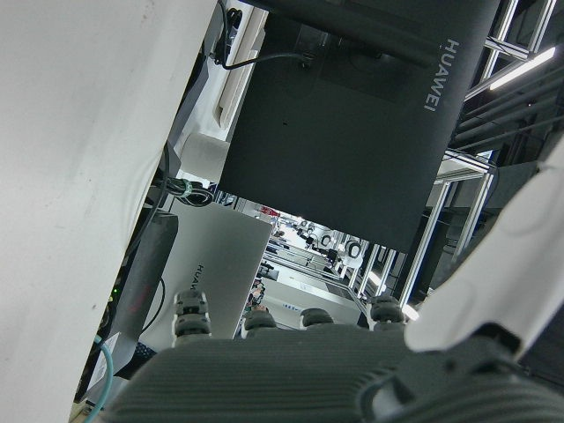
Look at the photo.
How do the point at <63, 140> and the point at <451, 270> compare, which is closer to the camera?
The point at <451, 270>.
Relative to the point at <483, 260>, how far back does the point at <310, 83> sit? (in cm)
~53.0 centimeters.
In this image, which is closer: the point at <256, 102> or the point at <432, 401>?
The point at <432, 401>.
